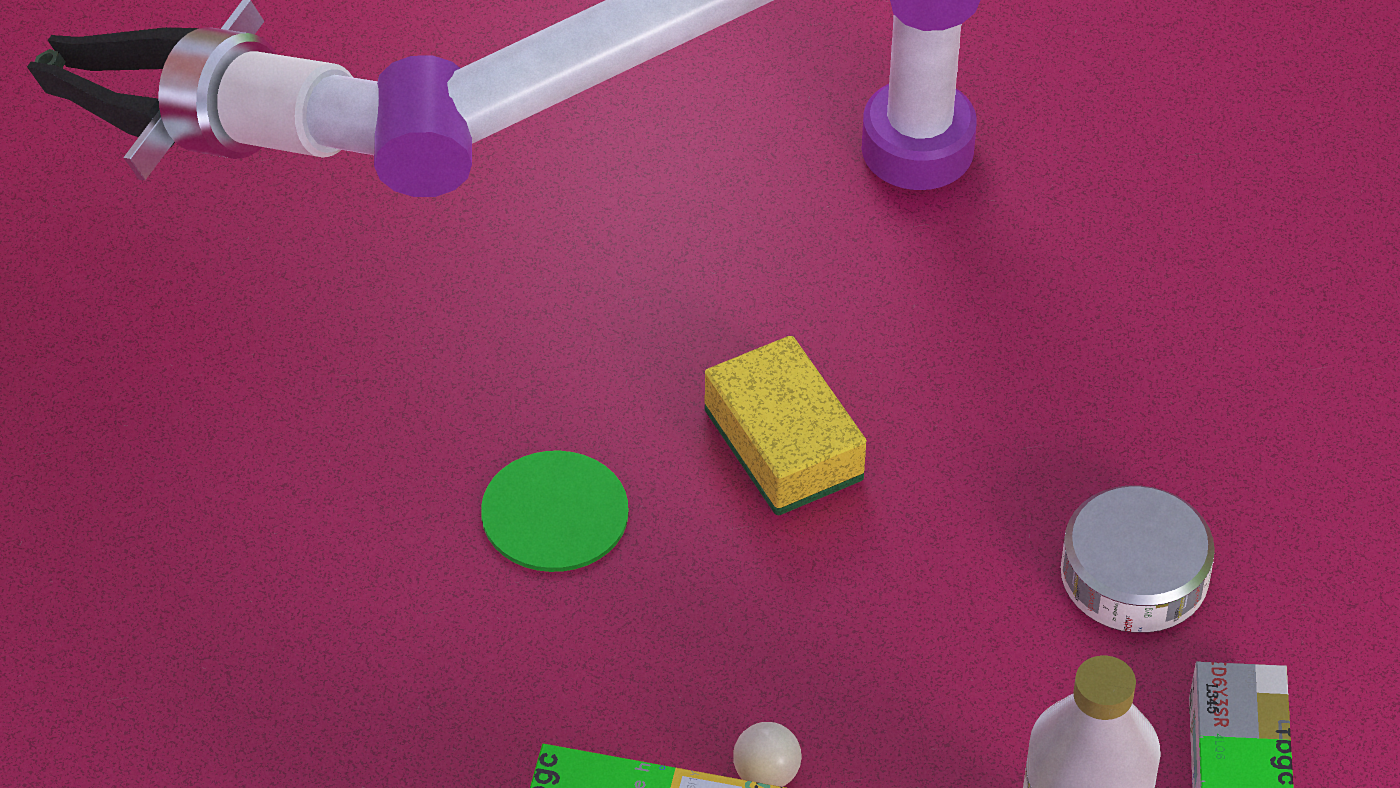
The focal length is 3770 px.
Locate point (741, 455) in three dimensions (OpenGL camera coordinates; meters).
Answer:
(0.024, -0.036, -2.203)

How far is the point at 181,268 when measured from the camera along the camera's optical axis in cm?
230.4

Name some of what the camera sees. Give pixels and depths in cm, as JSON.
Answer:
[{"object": "sponge", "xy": [784, 425], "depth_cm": 218.1}, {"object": "coaster", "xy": [554, 511], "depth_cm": 218.3}]

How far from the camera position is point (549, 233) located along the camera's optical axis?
232.4 cm

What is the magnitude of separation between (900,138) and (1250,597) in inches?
14.86

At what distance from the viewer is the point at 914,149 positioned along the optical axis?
2323 millimetres

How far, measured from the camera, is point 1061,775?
1900mm

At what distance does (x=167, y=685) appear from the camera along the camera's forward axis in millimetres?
2110

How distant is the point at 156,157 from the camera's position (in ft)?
7.165

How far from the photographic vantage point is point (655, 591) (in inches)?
84.76

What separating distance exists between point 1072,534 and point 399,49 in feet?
1.902

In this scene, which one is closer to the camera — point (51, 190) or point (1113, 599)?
point (1113, 599)

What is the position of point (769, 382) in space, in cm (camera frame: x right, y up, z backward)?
(4.1, 0.7, -220.1)

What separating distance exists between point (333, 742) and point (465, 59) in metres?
0.528

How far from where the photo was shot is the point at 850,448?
85.55 inches

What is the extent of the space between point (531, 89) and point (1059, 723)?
1.559ft

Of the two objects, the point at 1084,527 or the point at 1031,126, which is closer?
the point at 1084,527

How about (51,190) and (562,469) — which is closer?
(562,469)
